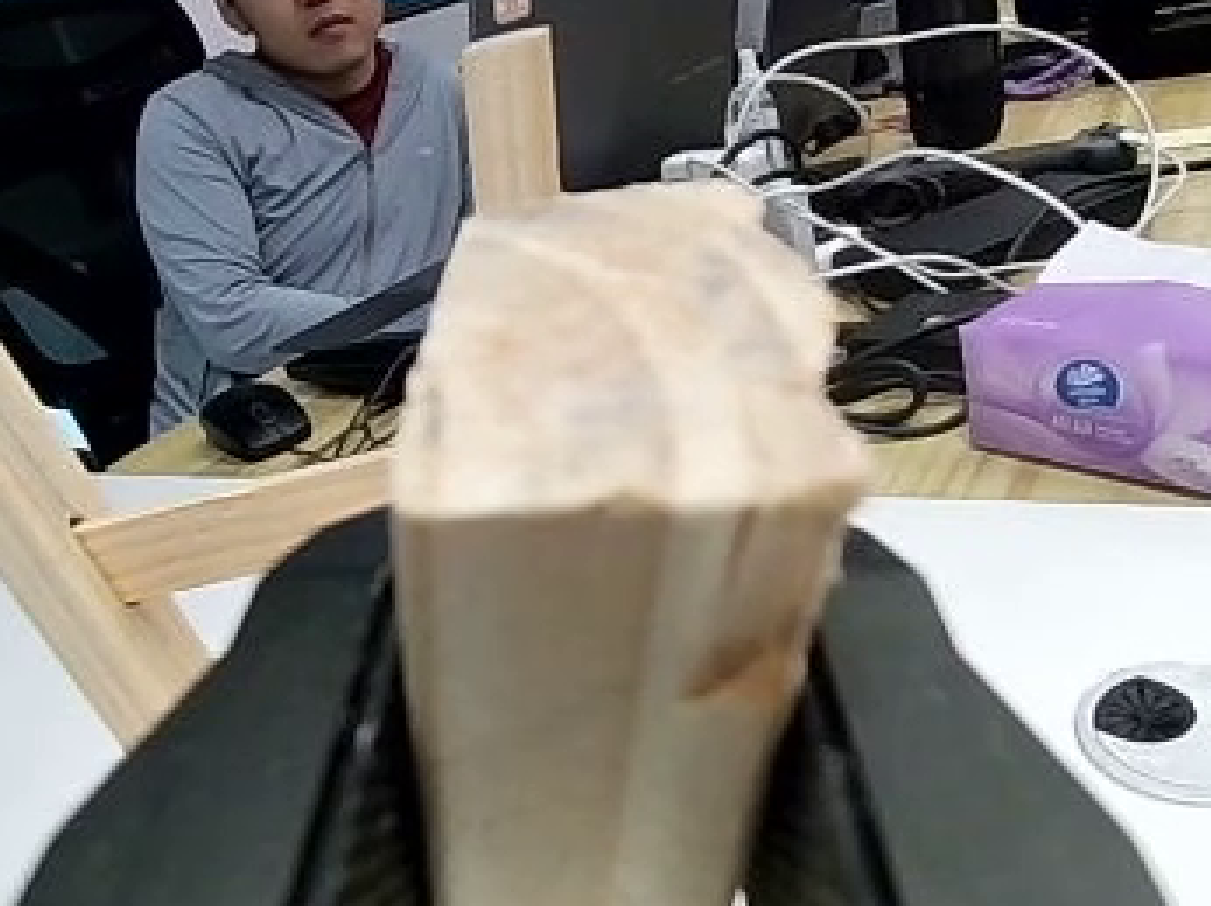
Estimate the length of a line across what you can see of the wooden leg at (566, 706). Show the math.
Actual size: about 2.4 cm
Opposite edges: (411, 706), (792, 706)
Size in pixels = 792 - 411 = 381 px
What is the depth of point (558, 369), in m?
0.07
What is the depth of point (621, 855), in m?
0.07
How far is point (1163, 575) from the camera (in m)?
0.35
